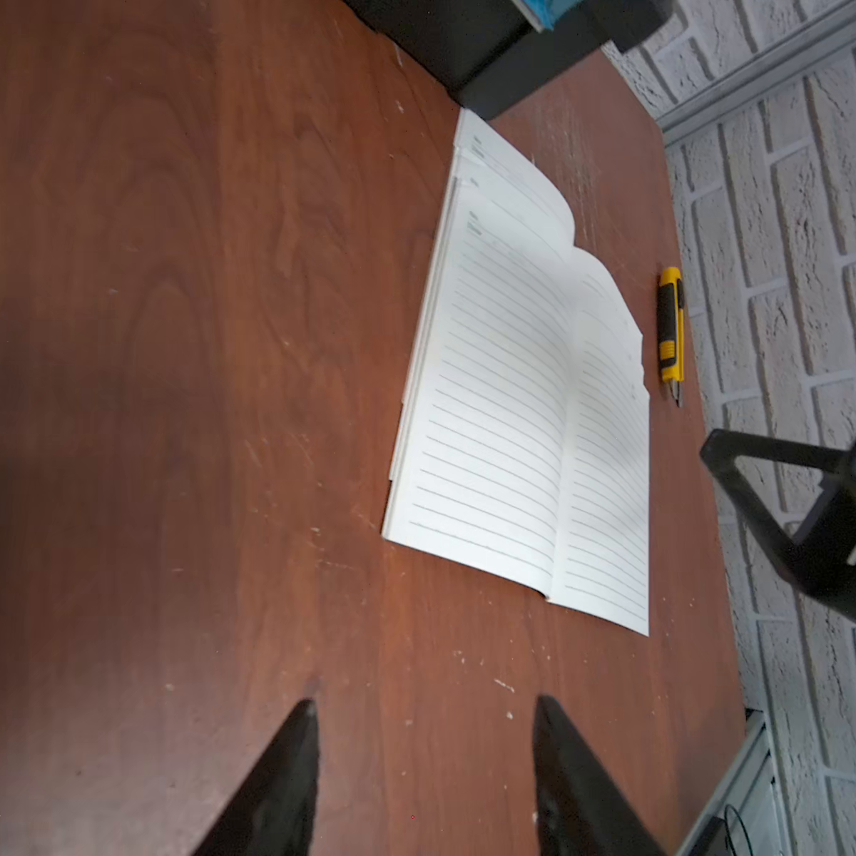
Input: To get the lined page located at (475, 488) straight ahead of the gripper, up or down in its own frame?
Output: down
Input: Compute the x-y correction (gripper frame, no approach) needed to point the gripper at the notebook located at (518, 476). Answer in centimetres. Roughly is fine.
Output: right by 5, down by 6
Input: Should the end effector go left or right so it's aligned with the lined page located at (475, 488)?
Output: right
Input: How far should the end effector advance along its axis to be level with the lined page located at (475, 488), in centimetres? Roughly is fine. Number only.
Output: 16
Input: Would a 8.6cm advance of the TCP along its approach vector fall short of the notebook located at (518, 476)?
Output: yes
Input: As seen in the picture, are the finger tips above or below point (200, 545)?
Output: below
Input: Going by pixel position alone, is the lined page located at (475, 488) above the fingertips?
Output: yes
